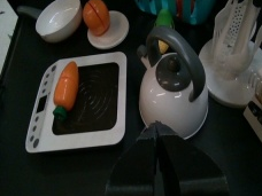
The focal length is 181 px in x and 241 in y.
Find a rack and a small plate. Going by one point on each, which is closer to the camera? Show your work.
Rack: at (236, 44), depth ≈ 28.0 cm
Small plate: at (118, 32), depth ≈ 41.2 cm
Comparison: 28.0 < 41.2
Answer: rack
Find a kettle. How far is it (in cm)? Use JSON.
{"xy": [174, 84], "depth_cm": 26.6}
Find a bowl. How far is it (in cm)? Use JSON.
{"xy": [58, 17], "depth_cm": 46.9}
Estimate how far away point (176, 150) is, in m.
0.096
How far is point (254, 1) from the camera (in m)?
0.238
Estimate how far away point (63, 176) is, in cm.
28.6
